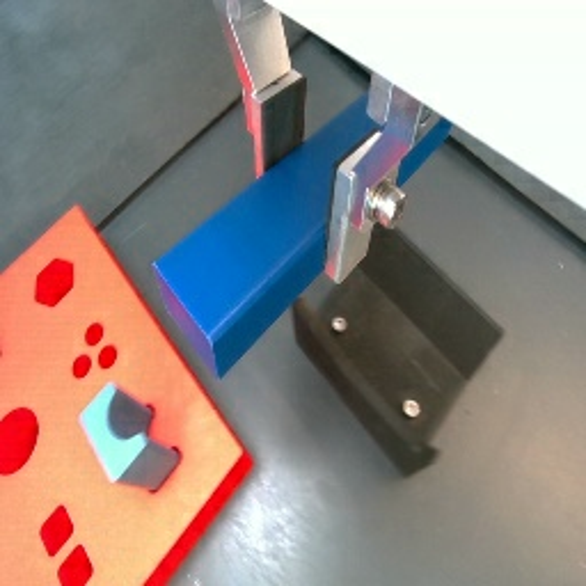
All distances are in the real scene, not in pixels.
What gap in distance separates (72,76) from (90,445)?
0.845ft

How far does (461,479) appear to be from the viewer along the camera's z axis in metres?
0.266

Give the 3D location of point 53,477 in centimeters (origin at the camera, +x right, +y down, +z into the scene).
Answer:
(-15.9, 9.3, 24.3)

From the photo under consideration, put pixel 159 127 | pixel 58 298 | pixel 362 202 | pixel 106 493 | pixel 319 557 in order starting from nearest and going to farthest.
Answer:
pixel 362 202, pixel 106 493, pixel 319 557, pixel 58 298, pixel 159 127

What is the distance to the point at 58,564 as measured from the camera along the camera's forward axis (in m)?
0.225

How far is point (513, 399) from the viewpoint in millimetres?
282

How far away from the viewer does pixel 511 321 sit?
0.303 meters

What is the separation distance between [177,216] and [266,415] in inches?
7.15

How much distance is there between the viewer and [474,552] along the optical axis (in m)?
0.250

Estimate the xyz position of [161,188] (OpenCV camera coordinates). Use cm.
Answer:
(-13.4, -8.6, 38.3)

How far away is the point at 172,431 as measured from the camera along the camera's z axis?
0.809 ft

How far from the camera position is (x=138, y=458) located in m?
0.197

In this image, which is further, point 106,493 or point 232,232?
point 106,493

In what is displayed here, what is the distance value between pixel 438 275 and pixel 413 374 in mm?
62

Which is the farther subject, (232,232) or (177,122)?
(177,122)

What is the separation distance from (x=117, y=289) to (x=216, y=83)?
0.692 feet

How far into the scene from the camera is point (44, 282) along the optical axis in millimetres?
297

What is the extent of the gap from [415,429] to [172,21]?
37.1 centimetres

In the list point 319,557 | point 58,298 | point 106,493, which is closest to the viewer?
point 106,493

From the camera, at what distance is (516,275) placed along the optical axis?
0.316 meters

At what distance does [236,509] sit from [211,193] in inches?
9.09

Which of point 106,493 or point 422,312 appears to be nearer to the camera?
point 106,493

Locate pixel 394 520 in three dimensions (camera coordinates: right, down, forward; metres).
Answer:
(0.080, 0.124, 0.262)
